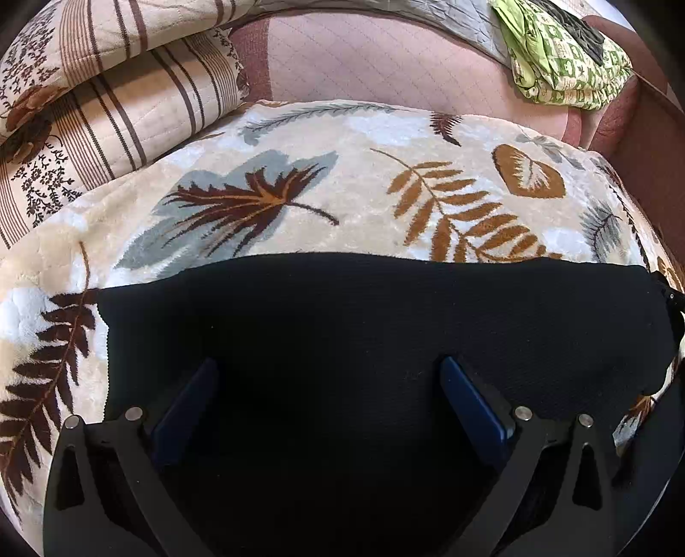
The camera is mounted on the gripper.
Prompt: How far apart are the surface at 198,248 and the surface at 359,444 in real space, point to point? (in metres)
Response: The distance is about 0.129 metres.

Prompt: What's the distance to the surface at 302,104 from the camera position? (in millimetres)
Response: I'd estimate 309 millimetres.

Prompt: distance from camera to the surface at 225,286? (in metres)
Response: It's 0.109 metres away.

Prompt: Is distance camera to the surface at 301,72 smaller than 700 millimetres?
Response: yep

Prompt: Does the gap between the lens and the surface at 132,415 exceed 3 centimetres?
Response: yep

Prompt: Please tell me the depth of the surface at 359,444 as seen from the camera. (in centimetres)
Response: It's 8.3 centimetres away.

